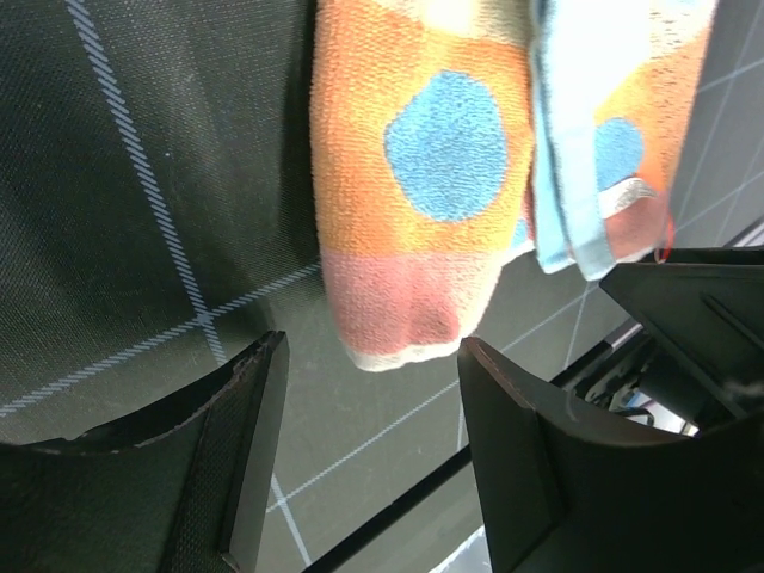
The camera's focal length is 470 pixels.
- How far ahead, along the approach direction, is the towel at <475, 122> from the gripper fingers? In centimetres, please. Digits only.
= 3.9
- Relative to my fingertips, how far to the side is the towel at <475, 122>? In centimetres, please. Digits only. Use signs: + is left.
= -3.0
